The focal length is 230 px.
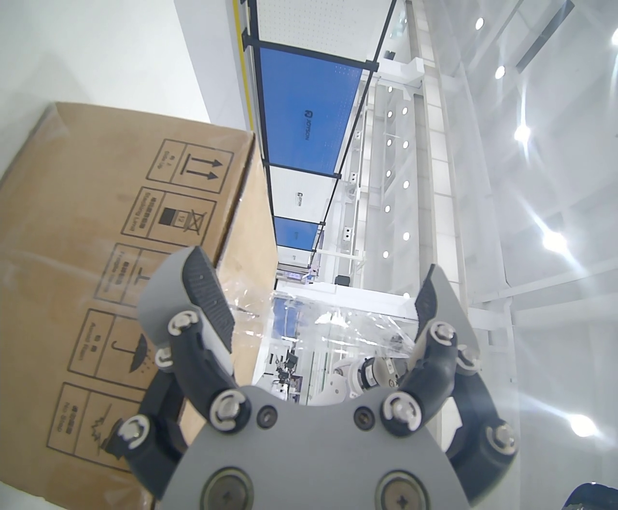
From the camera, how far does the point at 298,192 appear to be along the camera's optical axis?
3690 millimetres

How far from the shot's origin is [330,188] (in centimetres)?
347.2

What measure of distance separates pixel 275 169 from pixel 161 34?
3201mm

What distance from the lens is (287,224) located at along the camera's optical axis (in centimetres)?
475.3

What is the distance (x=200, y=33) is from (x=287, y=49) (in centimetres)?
87.8

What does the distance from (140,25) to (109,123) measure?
0.539ft

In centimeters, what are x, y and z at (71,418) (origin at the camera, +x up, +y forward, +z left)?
(-7.7, 9.7, 11.4)

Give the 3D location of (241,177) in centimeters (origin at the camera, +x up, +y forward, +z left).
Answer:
(5.3, 15.5, 5.0)

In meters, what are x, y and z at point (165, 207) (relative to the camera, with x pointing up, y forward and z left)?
(0.029, 0.138, 0.091)

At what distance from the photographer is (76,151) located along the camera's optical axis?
14.1 centimetres

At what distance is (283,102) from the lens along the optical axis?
233.4 centimetres

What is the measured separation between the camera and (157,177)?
143mm

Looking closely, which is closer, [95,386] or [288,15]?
[95,386]

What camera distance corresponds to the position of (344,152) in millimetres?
2844

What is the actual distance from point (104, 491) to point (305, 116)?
2849 millimetres

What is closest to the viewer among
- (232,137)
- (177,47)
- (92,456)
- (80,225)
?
(92,456)

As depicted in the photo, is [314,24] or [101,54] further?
[314,24]

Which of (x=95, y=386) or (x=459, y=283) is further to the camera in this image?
(x=459, y=283)

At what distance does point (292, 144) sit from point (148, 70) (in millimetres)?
2827

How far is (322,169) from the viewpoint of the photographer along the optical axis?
3.16m

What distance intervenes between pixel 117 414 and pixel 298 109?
2797 mm

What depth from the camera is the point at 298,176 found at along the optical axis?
3334 millimetres

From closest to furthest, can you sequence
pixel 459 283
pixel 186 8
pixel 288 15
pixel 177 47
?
pixel 177 47
pixel 186 8
pixel 288 15
pixel 459 283
